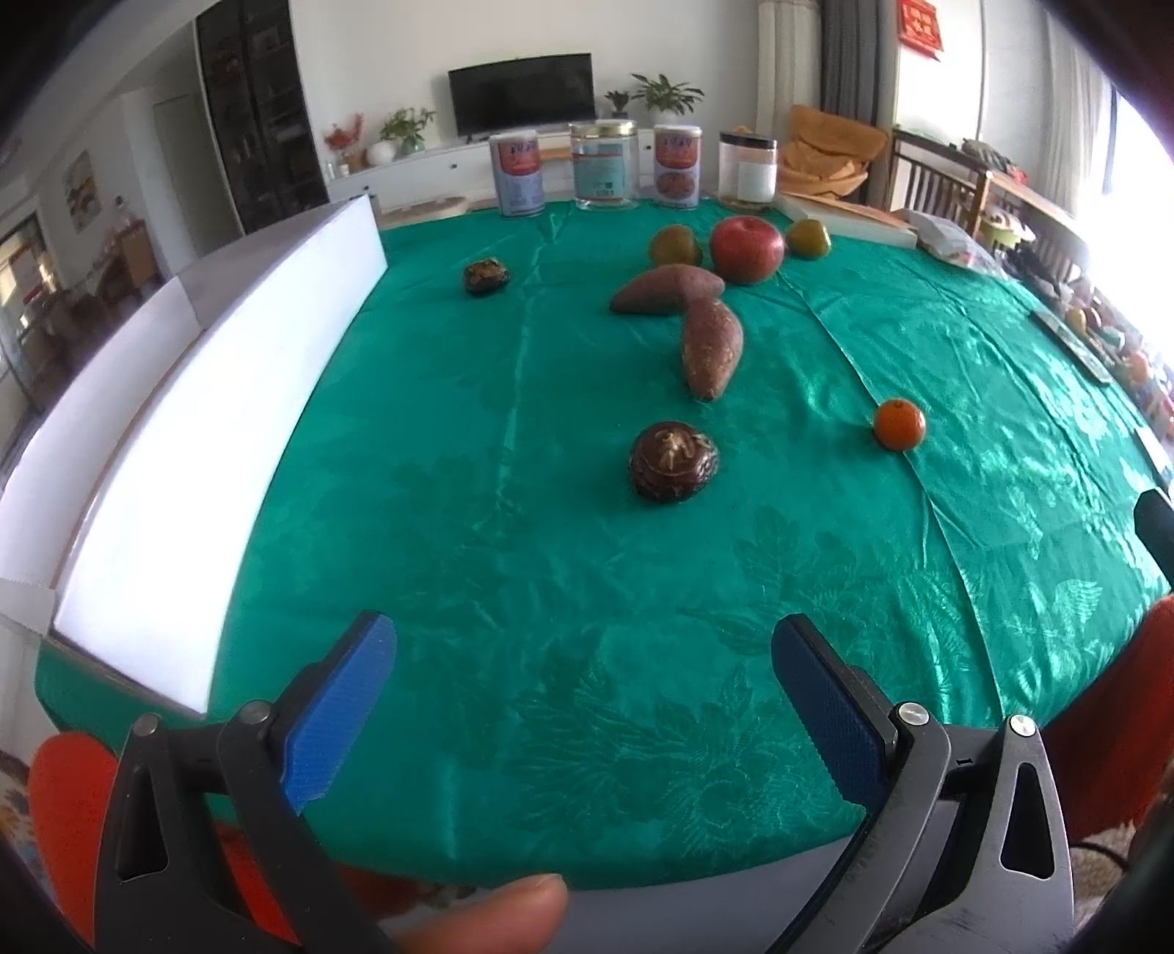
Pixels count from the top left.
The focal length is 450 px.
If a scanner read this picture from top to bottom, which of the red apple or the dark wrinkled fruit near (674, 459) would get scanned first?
the red apple
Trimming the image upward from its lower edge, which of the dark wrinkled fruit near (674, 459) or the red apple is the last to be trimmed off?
the red apple
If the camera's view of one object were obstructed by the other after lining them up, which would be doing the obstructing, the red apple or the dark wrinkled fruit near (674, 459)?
the dark wrinkled fruit
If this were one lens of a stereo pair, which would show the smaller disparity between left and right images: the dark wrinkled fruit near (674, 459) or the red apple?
the red apple
